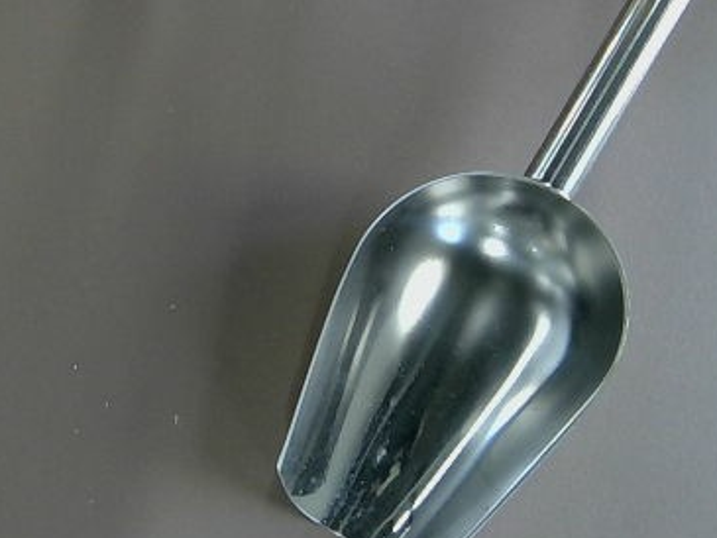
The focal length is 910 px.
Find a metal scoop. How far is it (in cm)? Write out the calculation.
Position in the image: (474, 332)
Edge pixels: (426, 185), (625, 318)
Size in pixels = √((625 - 426)² + (318 - 185)²) = 239 px
Real size ≈ 8.1 cm
Depth = focal length · real size / size in pixels = 910 · 8.1 / 239 = 30.8 cm
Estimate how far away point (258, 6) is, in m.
0.362
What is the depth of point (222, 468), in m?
0.343
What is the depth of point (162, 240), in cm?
35.1
